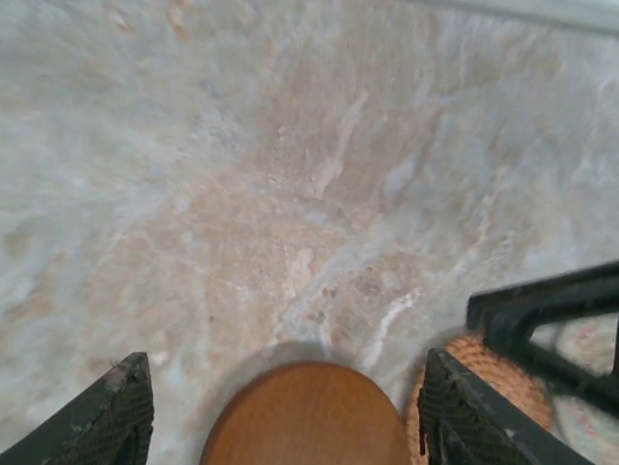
Depth comparison between the point at column 407, row 345 and the point at column 234, row 442: which is farther? Answer in JSON.
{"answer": "point at column 407, row 345"}
Let me know the depth of the point at column 292, row 437. (in inches) Answer in JSON.
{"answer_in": 8.7}
Depth of the point at column 12, row 171 from the viewer (inches)? Answer in JSON.
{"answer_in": 7.8}
From the camera's point of view, is the point at column 346, row 54 more than 6 inches away? Answer in JSON.
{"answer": true}
How far away does the point at column 353, row 331 sit from the point where this was shot (inches)? Answer in JSON.
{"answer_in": 10.2}
